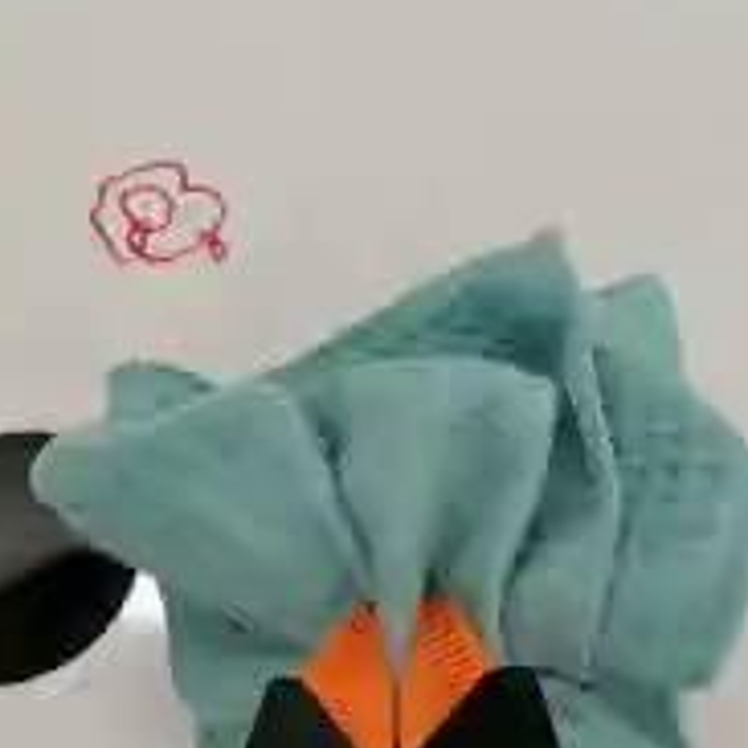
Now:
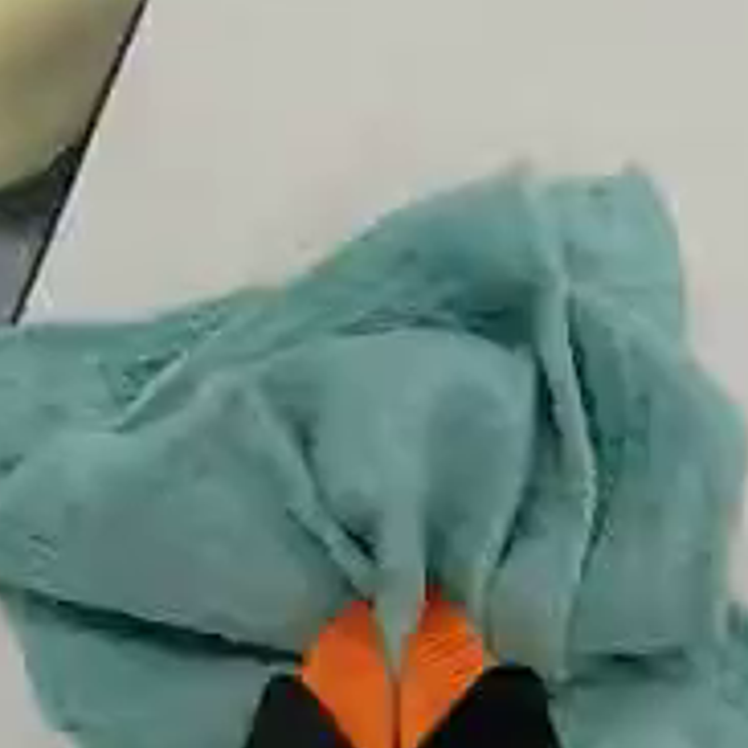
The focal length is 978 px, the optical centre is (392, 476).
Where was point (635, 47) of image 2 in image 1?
out of view
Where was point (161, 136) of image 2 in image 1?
out of view
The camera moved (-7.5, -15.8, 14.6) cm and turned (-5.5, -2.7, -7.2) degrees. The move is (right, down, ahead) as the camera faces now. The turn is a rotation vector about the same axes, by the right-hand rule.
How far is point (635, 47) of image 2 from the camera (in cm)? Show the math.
Match in image 1: out of view, so can't triangulate
Depth by eye ≈ 26.3 cm
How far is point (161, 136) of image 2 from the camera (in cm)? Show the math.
Match in image 1: out of view, so can't triangulate
Depth by eye ≈ 25.6 cm
